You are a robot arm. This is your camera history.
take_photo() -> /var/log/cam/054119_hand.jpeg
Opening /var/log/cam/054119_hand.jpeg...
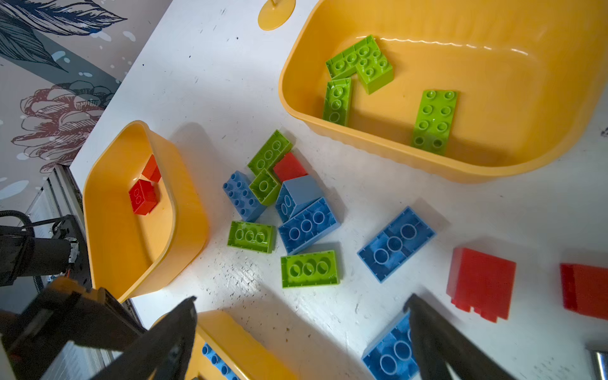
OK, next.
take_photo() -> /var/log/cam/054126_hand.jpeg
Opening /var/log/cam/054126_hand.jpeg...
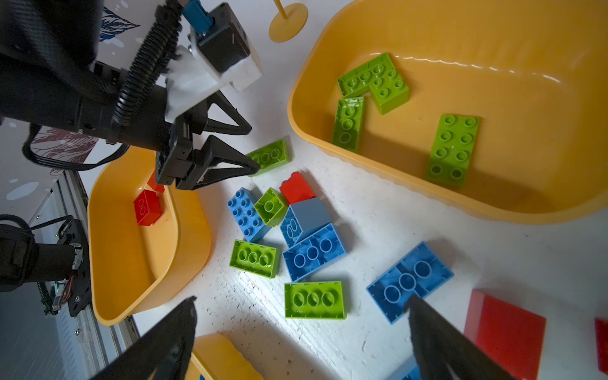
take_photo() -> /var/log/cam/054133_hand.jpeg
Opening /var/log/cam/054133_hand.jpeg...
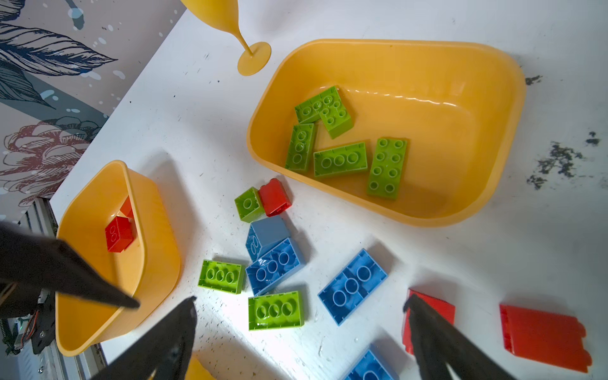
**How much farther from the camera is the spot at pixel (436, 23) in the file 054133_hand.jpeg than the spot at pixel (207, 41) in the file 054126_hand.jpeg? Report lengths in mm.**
133

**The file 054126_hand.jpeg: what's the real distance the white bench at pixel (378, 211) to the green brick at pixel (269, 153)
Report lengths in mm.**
157

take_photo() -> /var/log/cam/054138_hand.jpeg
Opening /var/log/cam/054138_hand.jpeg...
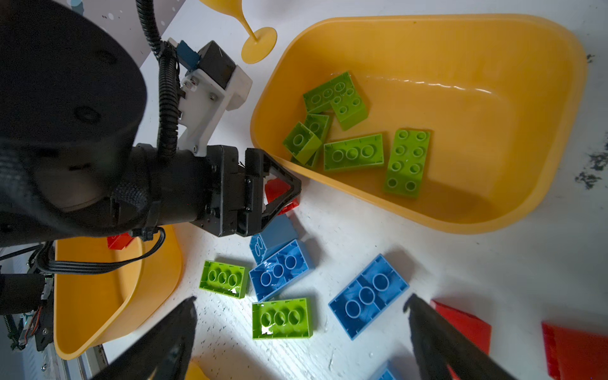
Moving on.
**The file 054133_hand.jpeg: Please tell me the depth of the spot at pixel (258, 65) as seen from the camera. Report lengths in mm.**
396

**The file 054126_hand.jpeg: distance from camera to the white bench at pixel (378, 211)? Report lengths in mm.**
225

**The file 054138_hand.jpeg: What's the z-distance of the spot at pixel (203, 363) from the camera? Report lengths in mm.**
246

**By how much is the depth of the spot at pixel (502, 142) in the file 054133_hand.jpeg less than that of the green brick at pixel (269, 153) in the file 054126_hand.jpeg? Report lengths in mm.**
138

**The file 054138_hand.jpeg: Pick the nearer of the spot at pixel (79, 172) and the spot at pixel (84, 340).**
spot at pixel (79, 172)

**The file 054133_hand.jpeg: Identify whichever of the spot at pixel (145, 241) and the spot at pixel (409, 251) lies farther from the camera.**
spot at pixel (145, 241)

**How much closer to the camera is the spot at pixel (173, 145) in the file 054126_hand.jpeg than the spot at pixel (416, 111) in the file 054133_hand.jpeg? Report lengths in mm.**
75

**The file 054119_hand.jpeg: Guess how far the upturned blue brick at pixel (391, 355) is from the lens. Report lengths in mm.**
175

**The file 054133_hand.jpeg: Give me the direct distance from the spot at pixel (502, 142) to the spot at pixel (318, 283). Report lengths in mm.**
199

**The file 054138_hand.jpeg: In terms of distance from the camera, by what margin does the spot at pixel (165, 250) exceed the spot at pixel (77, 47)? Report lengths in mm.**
192

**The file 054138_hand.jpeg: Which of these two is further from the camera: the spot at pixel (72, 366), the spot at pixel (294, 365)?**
spot at pixel (72, 366)

